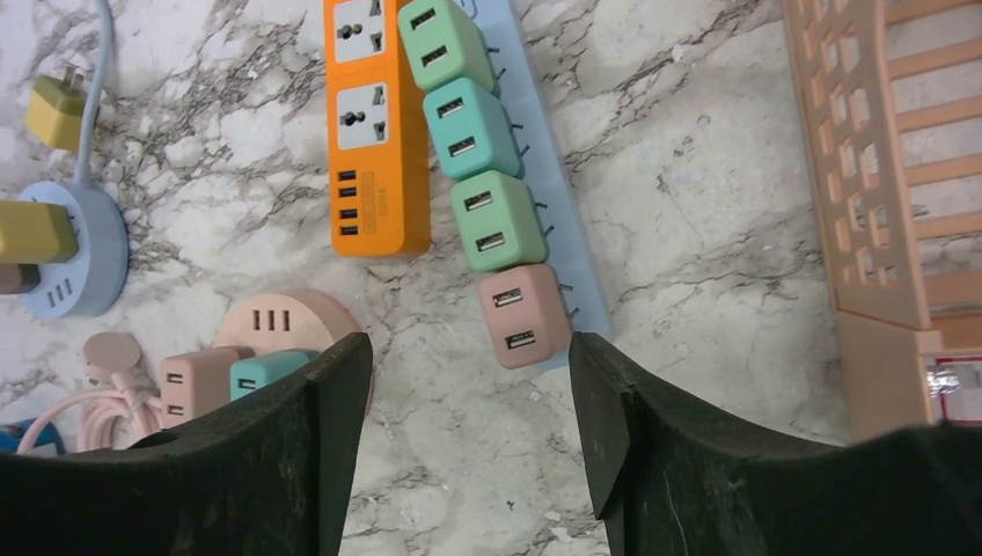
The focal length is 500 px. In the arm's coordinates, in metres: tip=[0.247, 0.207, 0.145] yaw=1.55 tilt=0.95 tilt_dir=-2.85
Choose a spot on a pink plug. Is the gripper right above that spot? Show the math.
Pink plug: pixel (524, 315)
Spot straight below the gripper: (533, 328)
Offset right in the image ~ -0.004 m
Offset up in the image ~ 0.006 m
Image right, in the arm's axes = (cos(yaw), sin(yaw)) = (cos(1.55), sin(1.55)) = (0.021, 1.000)
Image up, in the arm's axes = (-sin(yaw), cos(yaw)) = (-1.000, 0.021)
Move = offset right * image right + offset up * image up = -0.004 * (0.021, 1.000) + 0.006 * (-1.000, 0.021) = (-0.006, -0.004) m
Target = tip + move = (0.247, 0.207) + (-0.006, -0.004) = (0.241, 0.203) m
Distance to move = sqrt((-0.006)**2 + (-0.004)**2) = 0.007 m
Lined up (within 0.02 m)? 0.007 < 0.02, so yes
